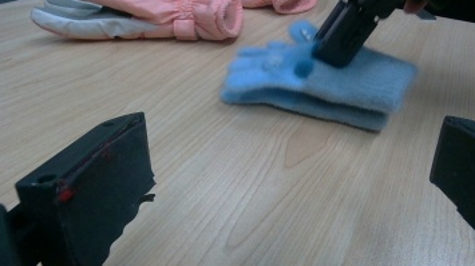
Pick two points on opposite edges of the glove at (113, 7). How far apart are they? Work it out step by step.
Physical span ≈ 21.0 cm
Edge pixels: (43, 7), (241, 9)
Apparent span = √((241 − 43)² + (9 − 7)²) = 198 px
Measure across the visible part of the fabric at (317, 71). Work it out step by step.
Physical span ≈ 12.9 cm
Edge pixels: (237, 56), (405, 88)
Apparent span = √((405 − 237)² + (88 − 56)²) = 171 px
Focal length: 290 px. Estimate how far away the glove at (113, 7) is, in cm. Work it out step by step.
Depth = focal length × physical span ÷ apparent span = 290 × 21.0 ÷ 198 = 30.8 cm
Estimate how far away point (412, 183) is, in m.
0.167
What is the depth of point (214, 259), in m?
0.128
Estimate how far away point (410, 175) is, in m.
0.172
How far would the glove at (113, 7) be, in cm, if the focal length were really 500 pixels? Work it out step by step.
Depth = focal length × physical span ÷ apparent span = 500 × 21.0 ÷ 198 = 53.0 cm
